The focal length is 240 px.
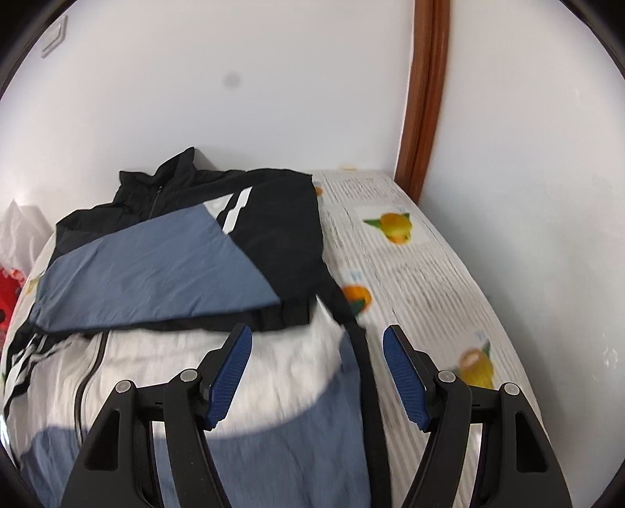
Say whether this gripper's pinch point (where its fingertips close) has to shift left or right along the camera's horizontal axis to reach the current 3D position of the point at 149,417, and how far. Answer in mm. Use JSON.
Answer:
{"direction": "left", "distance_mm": 56}

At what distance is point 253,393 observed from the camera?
0.574 ft

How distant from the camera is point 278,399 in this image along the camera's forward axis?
0.17 m

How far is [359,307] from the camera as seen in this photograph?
0.25 meters

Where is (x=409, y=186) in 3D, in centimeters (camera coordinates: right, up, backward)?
(22.3, 18.1, -51.6)

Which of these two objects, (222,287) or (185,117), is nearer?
(222,287)

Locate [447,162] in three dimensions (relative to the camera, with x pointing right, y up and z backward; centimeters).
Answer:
(26.4, 20.0, -39.5)

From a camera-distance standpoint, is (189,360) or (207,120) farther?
(207,120)

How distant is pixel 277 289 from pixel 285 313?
0.03m

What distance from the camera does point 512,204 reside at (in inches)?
10.66

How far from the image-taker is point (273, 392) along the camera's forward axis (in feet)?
0.58

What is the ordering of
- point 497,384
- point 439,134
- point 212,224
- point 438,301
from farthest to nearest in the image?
point 439,134, point 212,224, point 438,301, point 497,384

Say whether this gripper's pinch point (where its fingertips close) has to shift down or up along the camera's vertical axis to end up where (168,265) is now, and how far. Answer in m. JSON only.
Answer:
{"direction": "up", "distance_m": 0.034}

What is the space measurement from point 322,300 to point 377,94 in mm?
427

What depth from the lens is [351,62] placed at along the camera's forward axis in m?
0.34

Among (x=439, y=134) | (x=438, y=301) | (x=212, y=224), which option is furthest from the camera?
(x=439, y=134)

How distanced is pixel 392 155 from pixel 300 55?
0.980 feet

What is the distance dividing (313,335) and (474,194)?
366 mm

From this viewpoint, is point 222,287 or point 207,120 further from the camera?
point 207,120

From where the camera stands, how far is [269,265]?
26.1cm

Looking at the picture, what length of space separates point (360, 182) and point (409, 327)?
0.30m

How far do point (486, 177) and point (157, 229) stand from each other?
54.6 cm

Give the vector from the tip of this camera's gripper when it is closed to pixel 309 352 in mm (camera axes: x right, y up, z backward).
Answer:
(-6, -43, -77)

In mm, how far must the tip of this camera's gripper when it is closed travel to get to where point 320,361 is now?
86

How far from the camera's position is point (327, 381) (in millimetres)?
185

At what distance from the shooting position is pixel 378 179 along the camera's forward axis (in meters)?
0.45

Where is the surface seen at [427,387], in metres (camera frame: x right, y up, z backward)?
(0.036, -0.040, -0.064)
